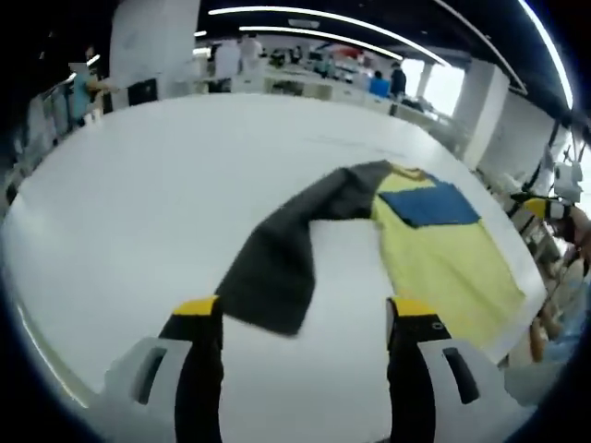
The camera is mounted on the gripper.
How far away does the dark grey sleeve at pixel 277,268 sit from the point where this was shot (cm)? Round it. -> 20 centimeters
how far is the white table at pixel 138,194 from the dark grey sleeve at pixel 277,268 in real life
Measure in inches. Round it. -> 11 inches
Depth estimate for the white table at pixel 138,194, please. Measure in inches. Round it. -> 10 inches
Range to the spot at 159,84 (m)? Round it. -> 1.38 meters
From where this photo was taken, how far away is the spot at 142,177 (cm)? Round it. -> 27 centimeters
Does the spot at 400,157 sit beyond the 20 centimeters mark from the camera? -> yes
